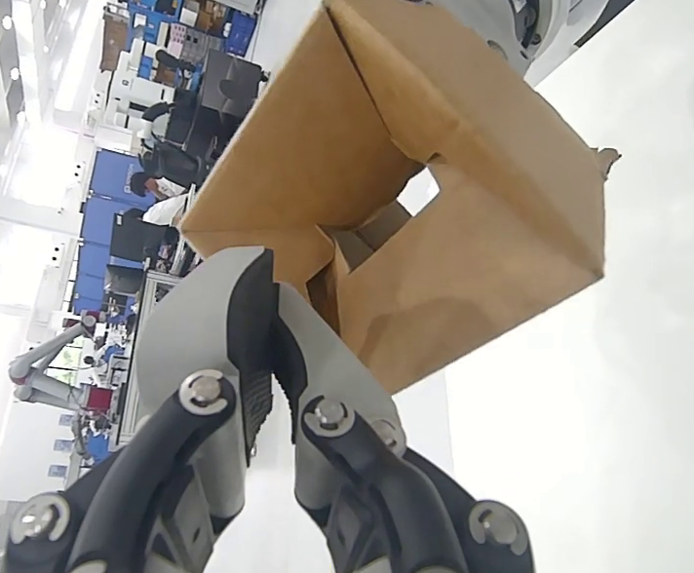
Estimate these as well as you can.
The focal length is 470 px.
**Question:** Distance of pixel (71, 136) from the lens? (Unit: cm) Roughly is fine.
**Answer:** 797 cm

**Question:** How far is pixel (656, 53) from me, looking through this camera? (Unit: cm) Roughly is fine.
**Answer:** 50 cm

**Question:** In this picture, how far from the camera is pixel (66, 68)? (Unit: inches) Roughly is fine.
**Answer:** 305 in

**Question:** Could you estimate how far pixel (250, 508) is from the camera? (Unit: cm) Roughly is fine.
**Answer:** 294 cm

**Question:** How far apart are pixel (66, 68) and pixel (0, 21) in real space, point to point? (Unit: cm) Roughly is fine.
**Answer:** 131 cm

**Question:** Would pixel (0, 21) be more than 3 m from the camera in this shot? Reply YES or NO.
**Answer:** YES

